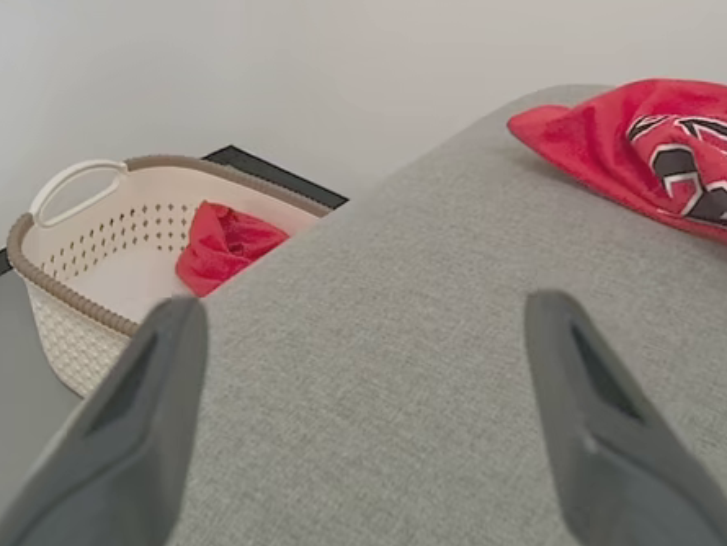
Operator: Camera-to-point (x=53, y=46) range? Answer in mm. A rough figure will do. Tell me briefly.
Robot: 830 millimeters or so.
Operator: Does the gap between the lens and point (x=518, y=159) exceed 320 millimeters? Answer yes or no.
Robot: Yes
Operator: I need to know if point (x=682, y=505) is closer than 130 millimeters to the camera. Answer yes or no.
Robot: Yes
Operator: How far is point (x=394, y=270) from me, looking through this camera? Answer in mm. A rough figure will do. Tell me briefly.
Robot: Approximately 362 millimeters.
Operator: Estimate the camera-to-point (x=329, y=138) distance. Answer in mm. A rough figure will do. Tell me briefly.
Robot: Around 986 millimeters.
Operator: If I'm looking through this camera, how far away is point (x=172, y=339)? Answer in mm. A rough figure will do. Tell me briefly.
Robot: It's roughly 97 millimeters from the lens.
